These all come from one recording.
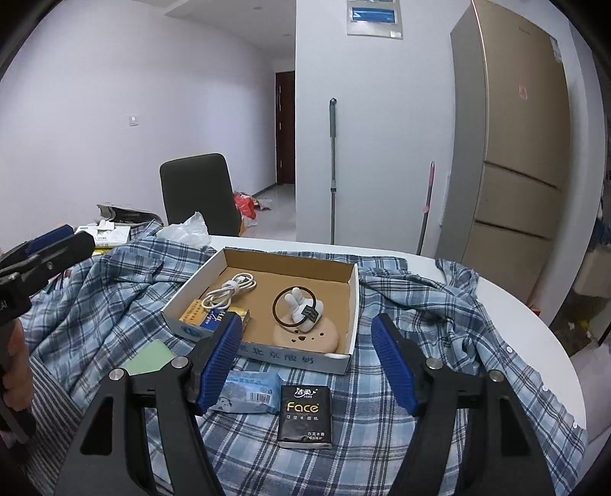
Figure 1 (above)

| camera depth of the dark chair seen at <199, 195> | 105.9 centimeters |
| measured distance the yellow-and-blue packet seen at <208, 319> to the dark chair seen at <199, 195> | 94.9 centimeters |
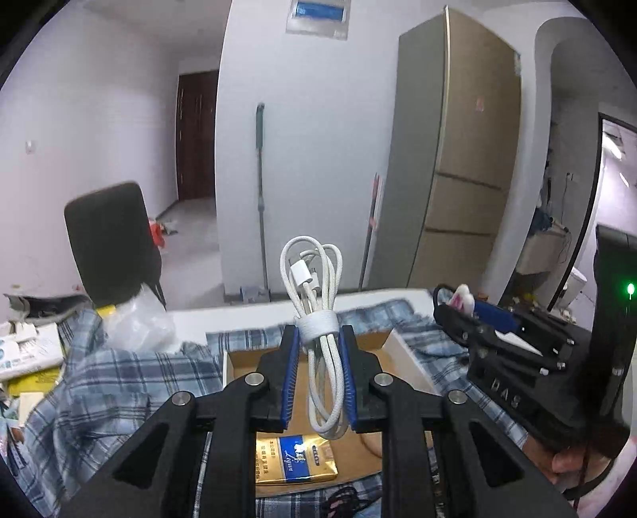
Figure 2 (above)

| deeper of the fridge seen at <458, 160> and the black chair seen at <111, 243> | the fridge |
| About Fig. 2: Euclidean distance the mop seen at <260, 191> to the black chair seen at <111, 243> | 78.5 centimeters |
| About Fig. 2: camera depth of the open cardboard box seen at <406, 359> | 31.0 centimeters |
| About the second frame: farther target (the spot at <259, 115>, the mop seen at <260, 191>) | the mop seen at <260, 191> |
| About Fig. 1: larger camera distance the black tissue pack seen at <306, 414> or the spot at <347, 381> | the spot at <347, 381> |
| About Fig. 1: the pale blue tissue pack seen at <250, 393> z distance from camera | 18.8 centimeters |
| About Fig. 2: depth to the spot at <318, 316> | 11.2 centimeters |
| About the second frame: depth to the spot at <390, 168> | 126.1 centimeters |
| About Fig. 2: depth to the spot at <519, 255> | 131.1 centimeters |
